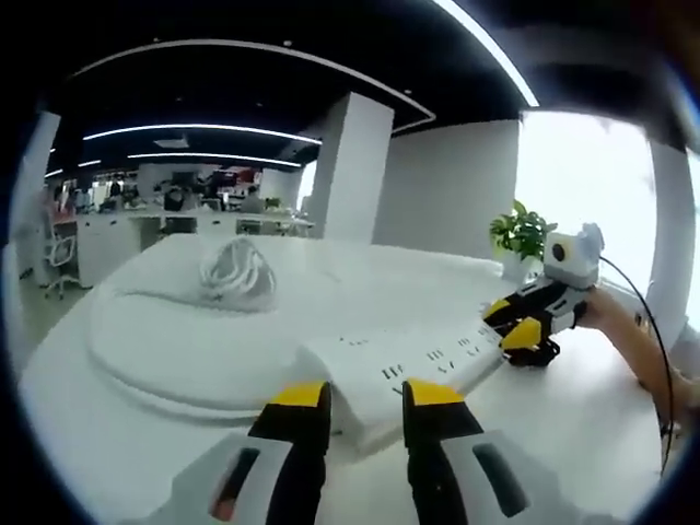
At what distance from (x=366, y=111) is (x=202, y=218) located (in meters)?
2.27

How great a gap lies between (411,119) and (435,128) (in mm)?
365

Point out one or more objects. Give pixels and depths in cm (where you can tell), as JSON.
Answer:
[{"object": "coiled white cable", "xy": [233, 272]}, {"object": "round raised platform", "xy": [175, 349], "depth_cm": 13.3}, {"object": "long white power strip", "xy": [407, 364], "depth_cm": 13.9}, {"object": "white desk", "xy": [164, 439]}, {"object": "potted plant", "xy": [522, 232], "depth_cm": 81.0}]

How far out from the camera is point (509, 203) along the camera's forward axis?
6.599 feet

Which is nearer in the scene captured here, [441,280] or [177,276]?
[177,276]

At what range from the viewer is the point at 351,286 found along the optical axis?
0.40 meters

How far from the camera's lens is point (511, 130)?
1850 millimetres

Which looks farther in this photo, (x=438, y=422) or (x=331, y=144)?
(x=331, y=144)

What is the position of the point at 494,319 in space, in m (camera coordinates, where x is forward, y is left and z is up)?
(0.252, -0.168, -0.057)

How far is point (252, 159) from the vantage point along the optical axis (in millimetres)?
4191

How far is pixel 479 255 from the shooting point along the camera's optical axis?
7.594 ft

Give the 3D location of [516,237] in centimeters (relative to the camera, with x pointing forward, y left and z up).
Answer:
(82.3, -67.1, 15.6)

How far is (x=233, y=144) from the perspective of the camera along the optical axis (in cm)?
383.6

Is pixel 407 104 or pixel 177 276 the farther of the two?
pixel 407 104

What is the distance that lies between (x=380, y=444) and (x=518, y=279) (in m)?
0.97

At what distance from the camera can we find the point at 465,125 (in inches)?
90.90

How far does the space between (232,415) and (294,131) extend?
4562 millimetres

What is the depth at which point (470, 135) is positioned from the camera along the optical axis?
7.454 feet
